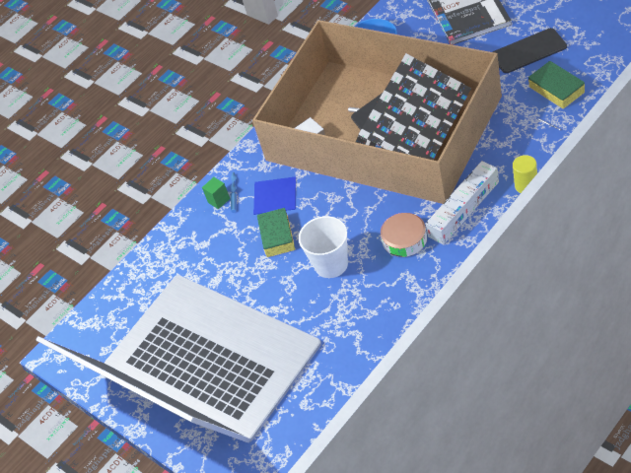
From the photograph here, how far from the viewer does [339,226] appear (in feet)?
7.489

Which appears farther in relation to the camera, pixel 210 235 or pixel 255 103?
pixel 255 103

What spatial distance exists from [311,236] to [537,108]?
55.0 centimetres

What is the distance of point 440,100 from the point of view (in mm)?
2438

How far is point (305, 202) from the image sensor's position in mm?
2440

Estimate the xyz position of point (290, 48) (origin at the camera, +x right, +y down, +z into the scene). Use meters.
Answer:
(-0.080, -0.600, 3.943)

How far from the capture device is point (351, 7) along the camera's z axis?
4011 millimetres

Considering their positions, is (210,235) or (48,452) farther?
(48,452)

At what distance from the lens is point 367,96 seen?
2587 millimetres

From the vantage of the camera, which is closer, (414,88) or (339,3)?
(414,88)

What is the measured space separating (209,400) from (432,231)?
51.8cm

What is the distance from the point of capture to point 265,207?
8.032 feet

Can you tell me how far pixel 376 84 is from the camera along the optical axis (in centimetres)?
260.4

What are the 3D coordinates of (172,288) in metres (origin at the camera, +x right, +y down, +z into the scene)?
(-0.274, 0.099, 2.353)

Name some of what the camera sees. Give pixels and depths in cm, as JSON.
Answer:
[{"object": "box", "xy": [414, 110], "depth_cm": 241.3}, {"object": "block", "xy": [216, 192], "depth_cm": 244.2}]

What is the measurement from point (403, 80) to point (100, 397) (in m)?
0.851

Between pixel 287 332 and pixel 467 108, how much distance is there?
550mm

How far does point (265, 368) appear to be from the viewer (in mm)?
2197
